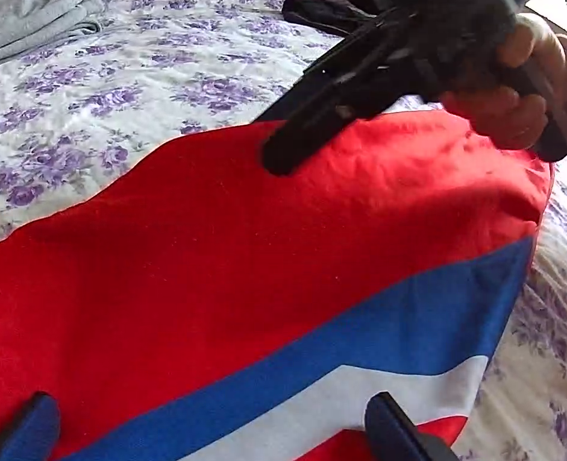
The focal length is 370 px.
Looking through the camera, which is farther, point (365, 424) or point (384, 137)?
point (384, 137)

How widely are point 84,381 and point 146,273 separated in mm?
47

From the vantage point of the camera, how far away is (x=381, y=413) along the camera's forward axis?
0.10 m

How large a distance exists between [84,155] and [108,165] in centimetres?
2.1

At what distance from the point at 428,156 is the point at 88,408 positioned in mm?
272

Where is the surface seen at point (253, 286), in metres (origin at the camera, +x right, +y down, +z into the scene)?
(-0.012, 0.022, 0.146)

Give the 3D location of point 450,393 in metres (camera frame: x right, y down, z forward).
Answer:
(0.066, 0.058, 0.121)

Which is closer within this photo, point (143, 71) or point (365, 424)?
point (365, 424)

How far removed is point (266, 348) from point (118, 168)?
14.1 cm

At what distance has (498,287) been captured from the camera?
181 millimetres

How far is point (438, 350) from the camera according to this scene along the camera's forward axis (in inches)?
5.63

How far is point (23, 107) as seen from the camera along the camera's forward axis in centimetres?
24.7

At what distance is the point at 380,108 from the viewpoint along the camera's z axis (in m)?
0.14

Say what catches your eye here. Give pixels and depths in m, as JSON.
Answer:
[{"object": "purple-flowered quilted bedspread", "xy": [72, 97], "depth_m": 0.261}]

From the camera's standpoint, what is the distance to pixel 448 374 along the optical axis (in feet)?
0.43

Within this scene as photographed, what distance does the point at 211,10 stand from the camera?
1.804 ft

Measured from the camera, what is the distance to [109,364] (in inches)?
4.05

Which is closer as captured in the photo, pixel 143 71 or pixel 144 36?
pixel 143 71
